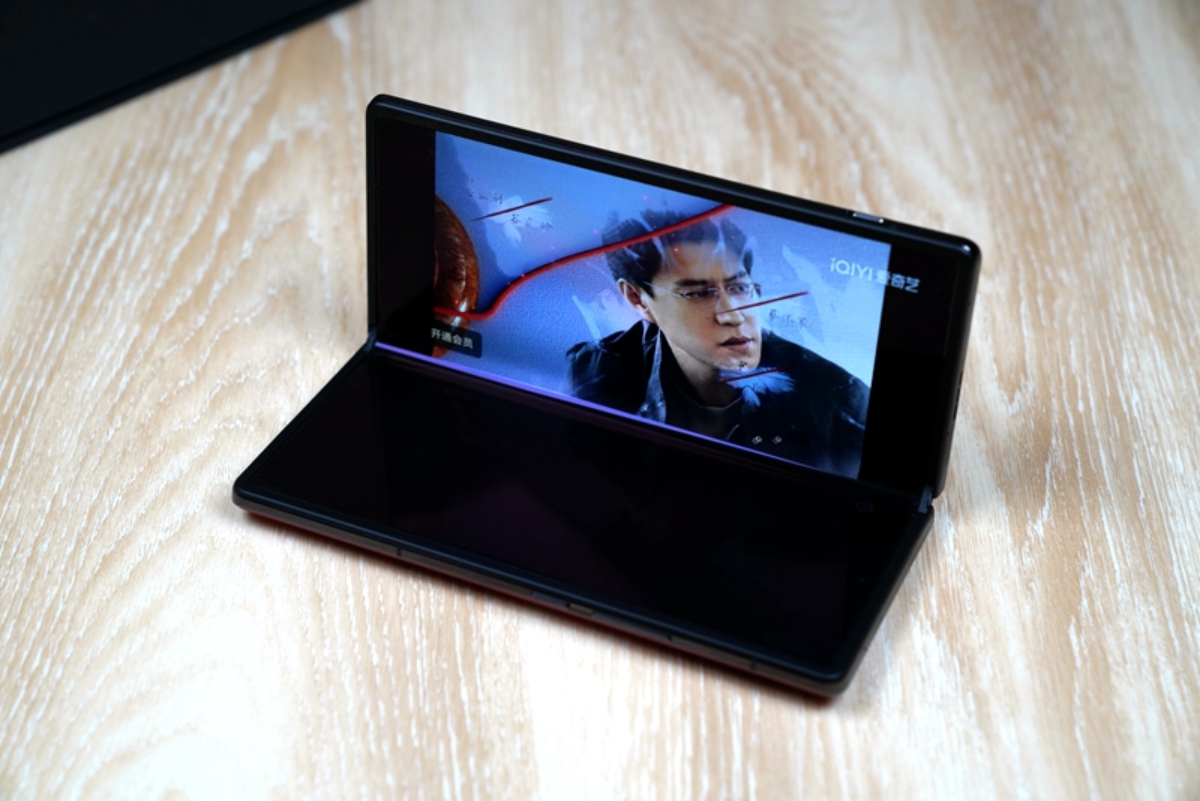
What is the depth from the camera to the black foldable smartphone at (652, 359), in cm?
56.8
